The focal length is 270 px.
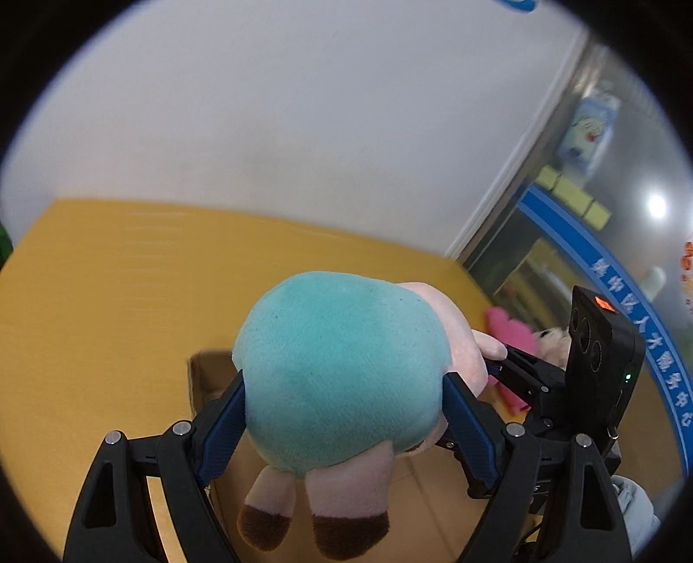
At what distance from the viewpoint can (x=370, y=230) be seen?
80.5cm

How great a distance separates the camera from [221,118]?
0.43 m

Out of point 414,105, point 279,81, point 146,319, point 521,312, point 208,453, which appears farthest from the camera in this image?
point 521,312

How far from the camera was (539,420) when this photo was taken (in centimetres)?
13.1

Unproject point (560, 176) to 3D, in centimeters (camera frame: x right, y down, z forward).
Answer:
(75.4, -42.8, 64.5)

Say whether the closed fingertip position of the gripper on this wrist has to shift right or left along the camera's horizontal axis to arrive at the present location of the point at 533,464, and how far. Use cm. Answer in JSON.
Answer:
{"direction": "right", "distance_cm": 5.3}

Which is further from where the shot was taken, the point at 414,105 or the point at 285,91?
the point at 414,105

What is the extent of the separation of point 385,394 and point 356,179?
0.67 metres

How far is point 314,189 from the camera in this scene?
643mm

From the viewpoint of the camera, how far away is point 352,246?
0.70 m

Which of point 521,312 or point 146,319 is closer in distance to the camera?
point 146,319

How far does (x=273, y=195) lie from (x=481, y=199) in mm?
727

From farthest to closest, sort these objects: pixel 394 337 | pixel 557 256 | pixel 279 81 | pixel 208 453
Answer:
pixel 557 256
pixel 279 81
pixel 394 337
pixel 208 453

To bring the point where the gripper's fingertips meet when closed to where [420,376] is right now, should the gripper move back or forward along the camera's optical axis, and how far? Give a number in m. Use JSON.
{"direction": "back", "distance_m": 0.035}

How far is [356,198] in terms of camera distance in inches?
27.76

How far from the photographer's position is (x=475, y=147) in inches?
26.69

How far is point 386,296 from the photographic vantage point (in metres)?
0.11

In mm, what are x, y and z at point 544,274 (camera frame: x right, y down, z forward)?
(678, -80, 735)

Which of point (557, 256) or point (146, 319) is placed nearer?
point (146, 319)

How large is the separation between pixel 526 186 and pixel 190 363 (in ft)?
3.60

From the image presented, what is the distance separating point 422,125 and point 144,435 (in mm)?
833

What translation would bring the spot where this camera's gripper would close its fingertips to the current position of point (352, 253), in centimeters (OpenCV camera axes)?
(1.4, -14.5, 53.1)

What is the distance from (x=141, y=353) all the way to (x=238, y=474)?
0.615 feet

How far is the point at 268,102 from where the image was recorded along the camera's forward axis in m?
0.44

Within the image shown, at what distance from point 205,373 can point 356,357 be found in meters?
0.21

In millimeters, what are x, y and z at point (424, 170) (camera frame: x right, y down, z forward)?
(227, -374, 700)

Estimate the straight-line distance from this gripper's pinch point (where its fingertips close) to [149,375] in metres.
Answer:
0.27
